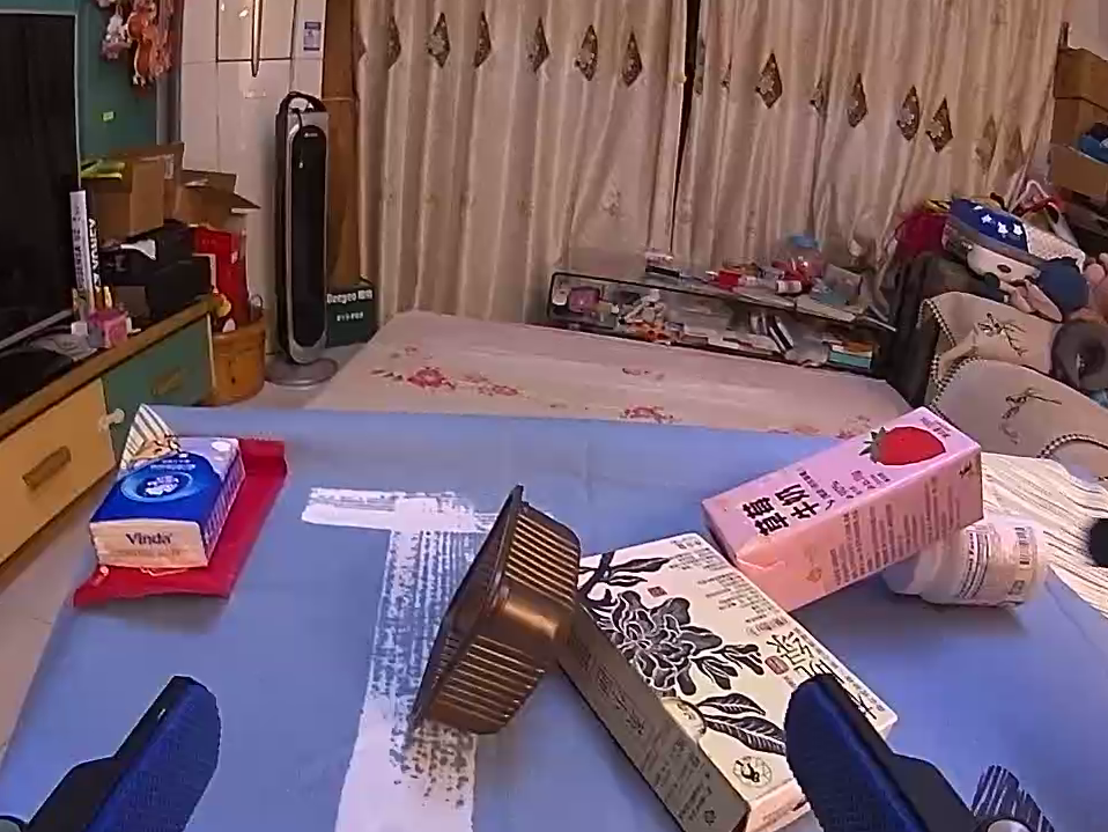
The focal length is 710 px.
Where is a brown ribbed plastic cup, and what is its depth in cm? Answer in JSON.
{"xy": [500, 621], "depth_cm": 19.2}
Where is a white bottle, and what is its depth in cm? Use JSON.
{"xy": [979, 561], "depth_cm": 27.0}
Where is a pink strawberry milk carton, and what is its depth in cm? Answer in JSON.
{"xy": [847, 506], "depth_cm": 25.8}
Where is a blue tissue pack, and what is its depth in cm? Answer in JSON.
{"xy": [171, 501], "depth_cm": 27.6}
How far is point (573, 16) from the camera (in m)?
2.21
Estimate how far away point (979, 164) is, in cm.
212.4
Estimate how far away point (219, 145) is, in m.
2.07
